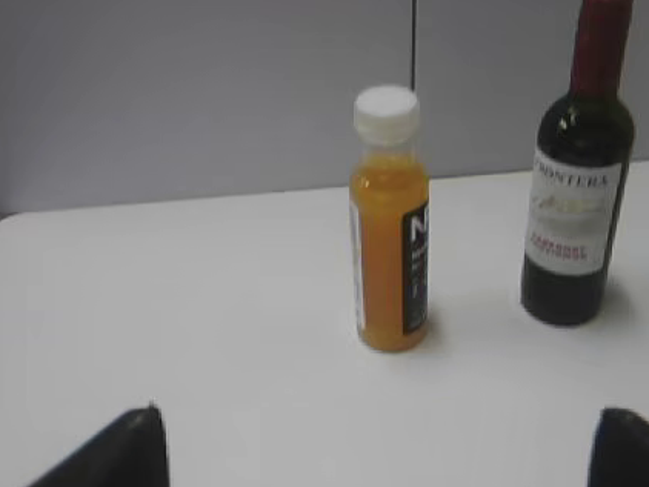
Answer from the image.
### quick check: the spot at pixel x=471, y=403 or the spot at pixel x=65, y=54 closer to cam?
Pretty sure it's the spot at pixel x=471, y=403.

### Which is nearest the camera out of the spot at pixel x=539, y=245 and the spot at pixel x=245, y=59?
The spot at pixel x=539, y=245 is in front.

### how about the spot at pixel x=169, y=380, is it farther than 21 centimetres from the camera
Write 1 for yes and 0 for no.
1

### Between the spot at pixel x=471, y=403 and the spot at pixel x=102, y=341, what's the distance?
approx 25.3 centimetres

